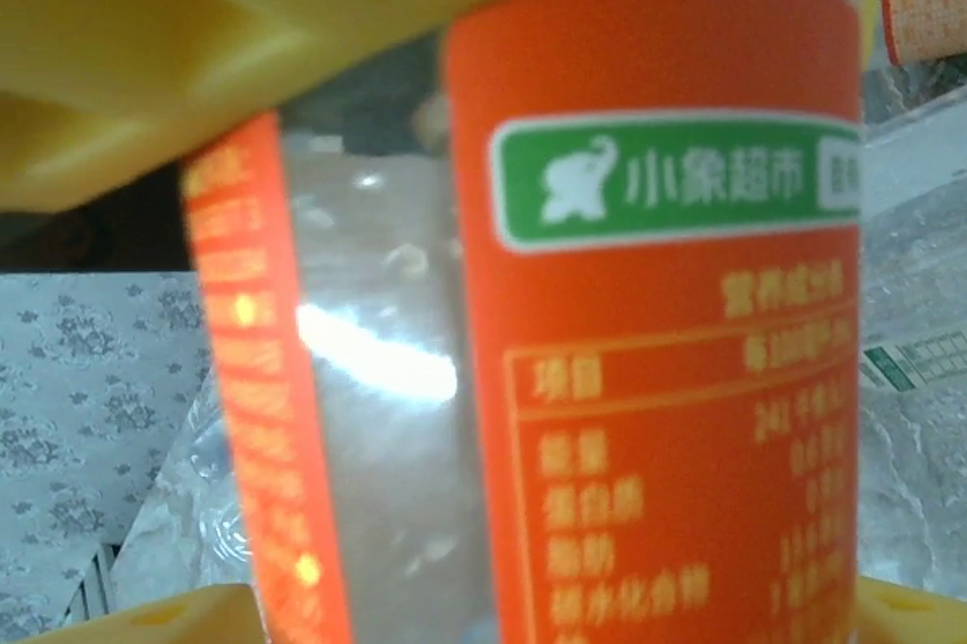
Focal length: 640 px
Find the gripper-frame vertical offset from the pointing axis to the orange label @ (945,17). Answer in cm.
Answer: Shift 8.6 cm up.
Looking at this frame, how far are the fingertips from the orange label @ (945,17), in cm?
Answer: I estimate 19.5 cm.
